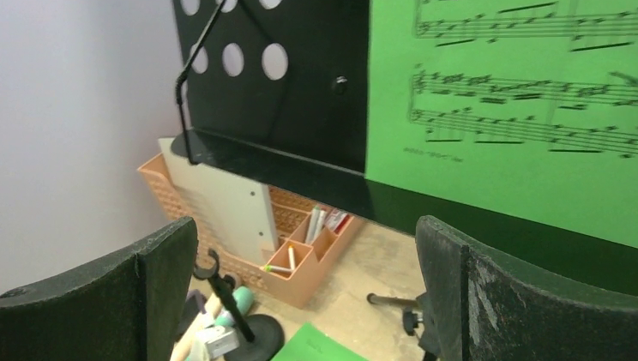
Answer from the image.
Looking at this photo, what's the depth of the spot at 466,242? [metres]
0.112 metres.

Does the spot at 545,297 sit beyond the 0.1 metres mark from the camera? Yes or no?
No.

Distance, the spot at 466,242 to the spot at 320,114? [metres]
0.137 metres.

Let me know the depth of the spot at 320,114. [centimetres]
22.8 centimetres.

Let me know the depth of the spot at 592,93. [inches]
5.3 inches.

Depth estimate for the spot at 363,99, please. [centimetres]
20.3 centimetres.

